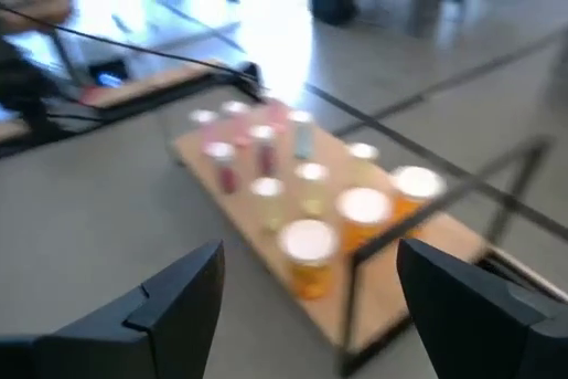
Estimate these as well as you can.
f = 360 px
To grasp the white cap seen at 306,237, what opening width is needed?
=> About 5.0 centimeters
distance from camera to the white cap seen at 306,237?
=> About 31.4 centimeters
